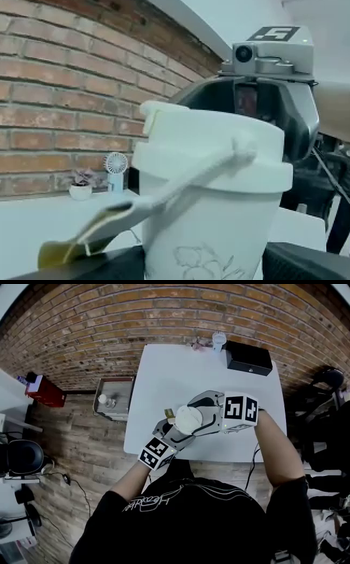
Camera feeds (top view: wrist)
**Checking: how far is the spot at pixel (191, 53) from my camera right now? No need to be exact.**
around 73 cm

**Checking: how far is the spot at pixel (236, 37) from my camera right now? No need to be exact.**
around 73 cm

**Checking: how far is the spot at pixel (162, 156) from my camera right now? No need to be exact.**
around 6 cm

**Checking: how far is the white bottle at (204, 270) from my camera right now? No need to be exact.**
around 6 cm

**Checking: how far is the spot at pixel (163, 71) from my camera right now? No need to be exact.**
around 64 cm

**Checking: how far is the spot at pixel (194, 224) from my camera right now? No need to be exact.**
around 6 cm

